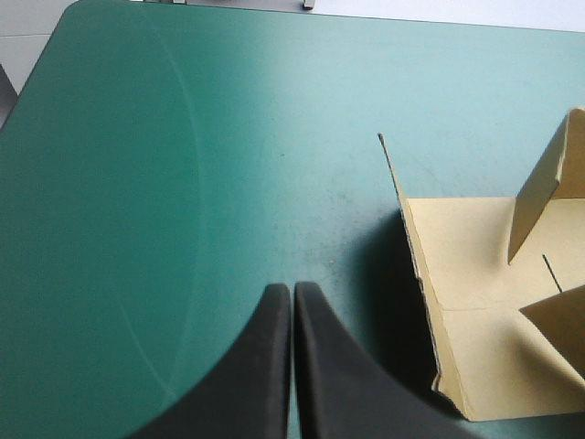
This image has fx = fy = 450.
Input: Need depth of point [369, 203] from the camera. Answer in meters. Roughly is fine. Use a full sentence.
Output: The z-distance from the camera to point [369, 203] is 0.42m.
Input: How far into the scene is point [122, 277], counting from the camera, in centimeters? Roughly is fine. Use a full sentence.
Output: Seen from the camera, point [122, 277] lies at a depth of 36cm.
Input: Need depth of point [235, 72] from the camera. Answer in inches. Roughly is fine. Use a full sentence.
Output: From the lens, point [235, 72] is about 20in away.
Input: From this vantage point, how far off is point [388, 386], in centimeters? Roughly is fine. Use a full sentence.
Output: The camera sees point [388, 386] at a depth of 7cm.
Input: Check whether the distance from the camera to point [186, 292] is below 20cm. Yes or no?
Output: no
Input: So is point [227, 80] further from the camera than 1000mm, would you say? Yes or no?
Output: no
